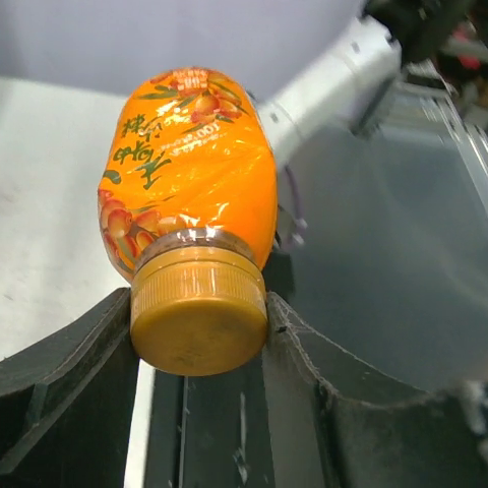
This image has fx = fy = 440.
- How far does the camera sit from the orange bottle near [188, 183], in m? Reply in plain English.
- It's 0.138m away.
- Measured side to side, is the orange bottle near [188, 183] larger than 0.03m? (yes/no)
- yes
